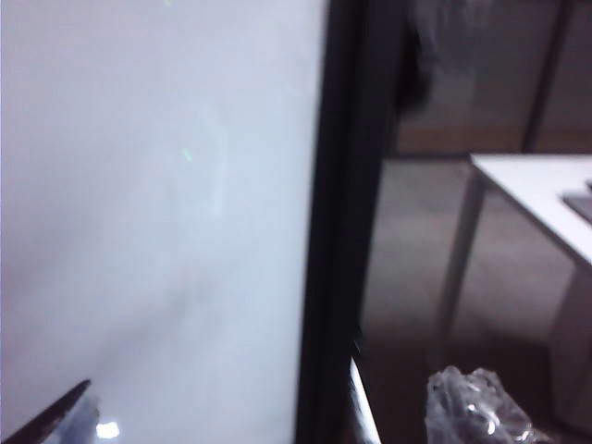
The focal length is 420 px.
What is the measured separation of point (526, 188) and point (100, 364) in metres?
0.912

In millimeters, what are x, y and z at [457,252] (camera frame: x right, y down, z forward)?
(448, 90, 1211)

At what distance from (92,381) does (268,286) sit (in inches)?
5.54

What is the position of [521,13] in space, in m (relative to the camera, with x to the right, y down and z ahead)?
(1.455, -1.371, 2.790)

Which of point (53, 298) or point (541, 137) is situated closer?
point (53, 298)

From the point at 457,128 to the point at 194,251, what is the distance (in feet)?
10.605

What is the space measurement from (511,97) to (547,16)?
549 mm

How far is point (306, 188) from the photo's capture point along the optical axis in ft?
0.811

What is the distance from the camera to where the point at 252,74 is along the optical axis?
0.701 ft

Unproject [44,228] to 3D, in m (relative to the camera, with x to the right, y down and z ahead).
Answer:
(-0.142, 0.004, 0.234)

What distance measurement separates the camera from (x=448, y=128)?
124.20 inches

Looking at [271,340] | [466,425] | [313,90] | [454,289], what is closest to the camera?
[466,425]

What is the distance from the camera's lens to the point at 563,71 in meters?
2.982

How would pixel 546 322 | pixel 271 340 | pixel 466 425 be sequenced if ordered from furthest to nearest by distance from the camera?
pixel 546 322 > pixel 271 340 > pixel 466 425

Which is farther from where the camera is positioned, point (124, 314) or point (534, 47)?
point (534, 47)

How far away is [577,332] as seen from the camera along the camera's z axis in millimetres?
1292

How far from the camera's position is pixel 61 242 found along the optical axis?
0.786 feet

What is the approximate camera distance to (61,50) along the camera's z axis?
0.644 ft

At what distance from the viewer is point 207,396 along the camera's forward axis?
31.6 centimetres

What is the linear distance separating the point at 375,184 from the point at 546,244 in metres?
2.319

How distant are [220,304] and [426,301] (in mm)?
1632

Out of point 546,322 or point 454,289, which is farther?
point 546,322

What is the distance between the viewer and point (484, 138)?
3.206 metres
